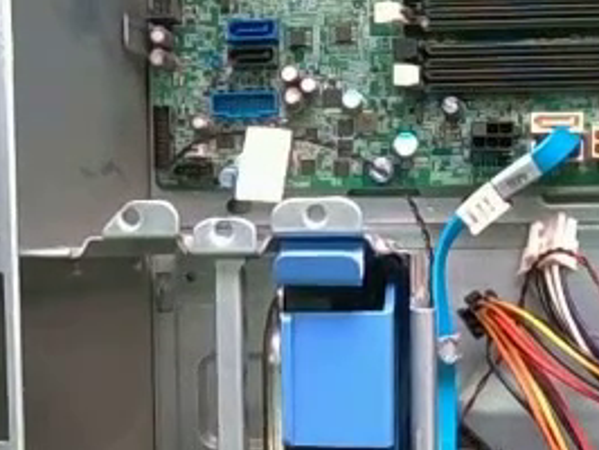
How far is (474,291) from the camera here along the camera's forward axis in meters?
0.292

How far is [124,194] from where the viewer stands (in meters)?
0.306

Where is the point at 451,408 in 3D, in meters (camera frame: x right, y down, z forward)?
(0.043, 0.052, 0.249)

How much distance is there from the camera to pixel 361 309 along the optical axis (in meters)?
0.173

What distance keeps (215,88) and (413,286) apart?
0.522ft

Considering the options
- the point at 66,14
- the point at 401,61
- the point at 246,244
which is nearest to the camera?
the point at 246,244

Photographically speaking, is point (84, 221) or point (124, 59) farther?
point (124, 59)

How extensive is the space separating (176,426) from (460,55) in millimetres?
170

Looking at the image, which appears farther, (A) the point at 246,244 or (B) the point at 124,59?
(B) the point at 124,59

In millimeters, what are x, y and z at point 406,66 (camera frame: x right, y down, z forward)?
(35, -50, 289)

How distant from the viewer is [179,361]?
0.335 meters

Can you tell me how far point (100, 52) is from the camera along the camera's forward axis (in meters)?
0.287

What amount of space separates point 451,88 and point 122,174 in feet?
0.373

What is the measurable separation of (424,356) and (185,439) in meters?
0.178

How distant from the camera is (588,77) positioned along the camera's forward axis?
0.971 feet

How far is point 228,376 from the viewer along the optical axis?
17.7cm

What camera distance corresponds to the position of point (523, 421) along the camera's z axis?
31.6 centimetres

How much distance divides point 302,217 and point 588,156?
0.529ft

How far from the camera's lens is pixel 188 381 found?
13.16 inches

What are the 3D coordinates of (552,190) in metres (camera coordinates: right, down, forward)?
(0.089, -0.012, 0.309)

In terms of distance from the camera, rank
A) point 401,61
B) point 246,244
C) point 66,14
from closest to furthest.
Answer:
point 246,244 → point 66,14 → point 401,61

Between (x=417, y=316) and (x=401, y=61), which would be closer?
(x=417, y=316)

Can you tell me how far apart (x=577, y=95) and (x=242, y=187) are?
0.404 feet
